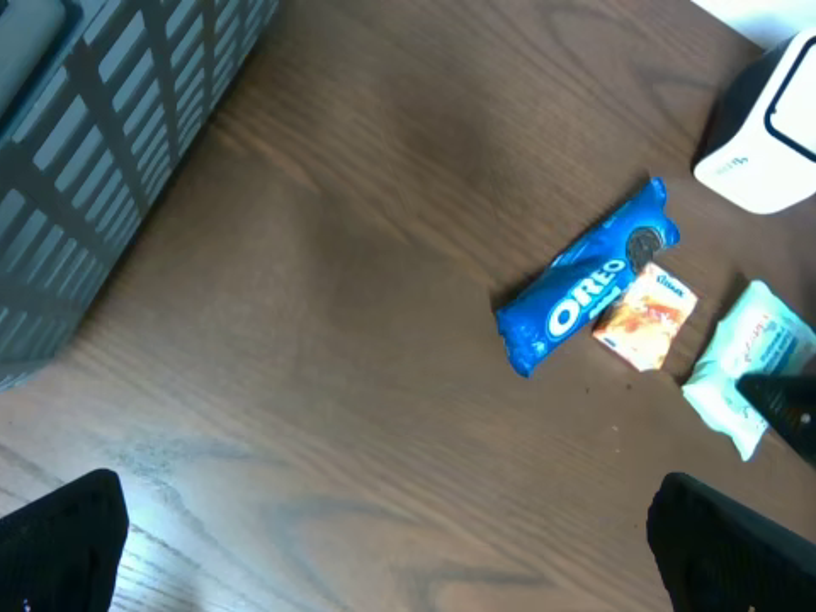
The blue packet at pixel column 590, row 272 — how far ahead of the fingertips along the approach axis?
311 mm from the fingertips.

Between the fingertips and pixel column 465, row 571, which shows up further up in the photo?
In the photo, the fingertips appear further up.

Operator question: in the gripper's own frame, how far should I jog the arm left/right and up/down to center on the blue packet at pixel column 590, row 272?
It's 154 mm to the right and 86 mm down.

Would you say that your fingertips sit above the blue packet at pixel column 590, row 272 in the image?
No.

